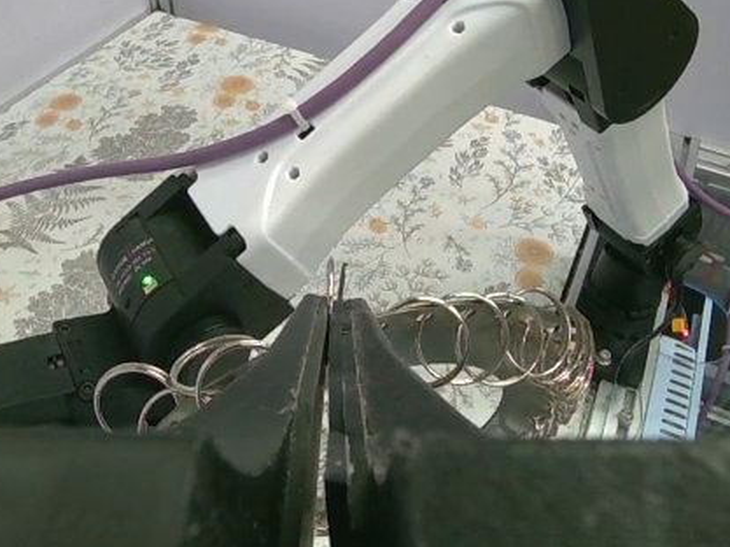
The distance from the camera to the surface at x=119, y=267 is 11.9 inches.
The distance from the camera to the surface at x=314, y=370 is 4.0 inches.
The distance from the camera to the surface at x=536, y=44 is 11.9 inches.
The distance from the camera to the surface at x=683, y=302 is 26.7 inches.
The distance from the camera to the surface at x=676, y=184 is 19.6 inches.
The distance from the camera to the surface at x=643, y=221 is 19.9 inches.
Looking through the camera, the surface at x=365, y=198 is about 12.4 inches away.
